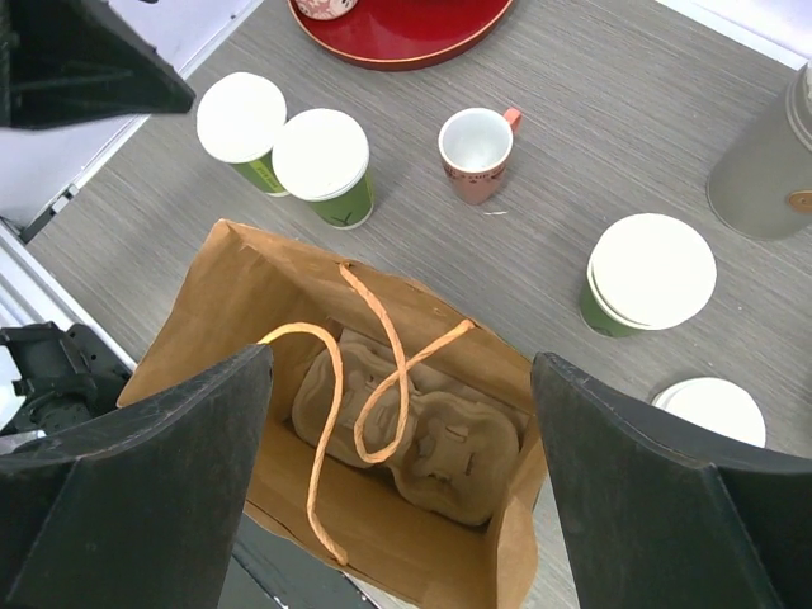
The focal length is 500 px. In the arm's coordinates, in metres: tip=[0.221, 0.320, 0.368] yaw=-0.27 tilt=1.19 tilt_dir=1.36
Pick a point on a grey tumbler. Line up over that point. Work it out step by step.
Grey tumbler: at (768, 165)
Spot straight below the gripper: (453, 432)
Offset right in the image ≈ 0.276 m
Offset up in the image ≈ 0.213 m
Image right, in the arm's axes = (cos(yaw), sin(yaw)) = (cos(-0.27), sin(-0.27)) = (0.964, -0.267)
Image up, in the arm's axes = (-sin(yaw), cos(yaw)) = (0.267, 0.964)
Move = offset right × image right + offset up × image up = 0.276 × (0.964, -0.267) + 0.213 × (0.267, 0.964) = (0.323, 0.132) m
New position = tip + move = (0.221, 0.320) + (0.323, 0.132) = (0.544, 0.452) m
Length of the move = √(0.323² + 0.132²) = 0.349 m
Lined up already (within 0.02 m)? 0.349 ≥ 0.02, so no
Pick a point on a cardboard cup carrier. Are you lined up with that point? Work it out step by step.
Cardboard cup carrier: at (419, 425)
Spot straight below the gripper: (453, 432)
Offset right in the image ≈ -0.033 m
Offset up in the image ≈ 0.006 m
Image right, in the arm's axes = (cos(yaw), sin(yaw)) = (cos(-0.27), sin(-0.27)) = (0.964, -0.267)
Image up, in the arm's axes = (-sin(yaw), cos(yaw)) = (0.267, 0.964)
Move = offset right × image right + offset up × image up = -0.033 × (0.964, -0.267) + 0.006 × (0.267, 0.964) = (-0.030, 0.015) m
New position = tip + move = (0.221, 0.320) + (-0.030, 0.015) = (0.191, 0.335) m
Length of the move = √((-0.030)² + 0.015²) = 0.034 m
Lined up (within 0.02 m)? 0.034 ≥ 0.02, so no
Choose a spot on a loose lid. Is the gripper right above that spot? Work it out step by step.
Loose lid: at (711, 406)
Spot straight below the gripper: (453, 432)
Offset right in the image ≈ 0.226 m
Offset up in the image ≈ 0.019 m
Image right, in the arm's axes = (cos(yaw), sin(yaw)) = (cos(-0.27), sin(-0.27)) = (0.964, -0.267)
Image up, in the arm's axes = (-sin(yaw), cos(yaw)) = (0.267, 0.964)
Move = offset right × image right + offset up × image up = 0.226 × (0.964, -0.267) + 0.019 × (0.267, 0.964) = (0.223, -0.042) m
New position = tip + move = (0.221, 0.320) + (0.223, -0.042) = (0.444, 0.278) m
Length of the move = √(0.223² + (-0.042)²) = 0.227 m
Lined up (within 0.02 m)? 0.227 ≥ 0.02, so no
